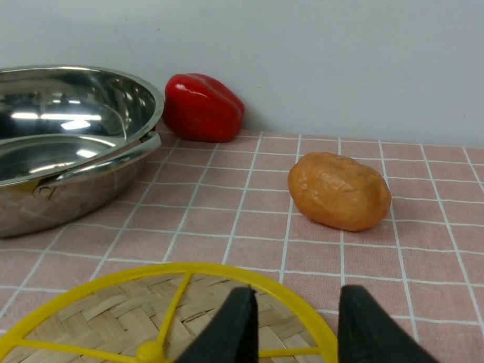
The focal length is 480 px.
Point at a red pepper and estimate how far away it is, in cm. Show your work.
Pixel: (204, 109)
Edges: (200, 141), (207, 76)
Span in pixels = sqrt((207 - 200)^2 + (141 - 76)^2) = 65 px
Physical span ≈ 6.9 cm
Distance = focal length * physical span / span in pixels = 480 * 6.9 / 65 = 51.0 cm
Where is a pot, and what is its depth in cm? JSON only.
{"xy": [48, 139], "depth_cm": 52.0}
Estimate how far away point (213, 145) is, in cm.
51.9
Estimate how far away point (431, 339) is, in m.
0.30
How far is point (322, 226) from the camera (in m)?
0.40
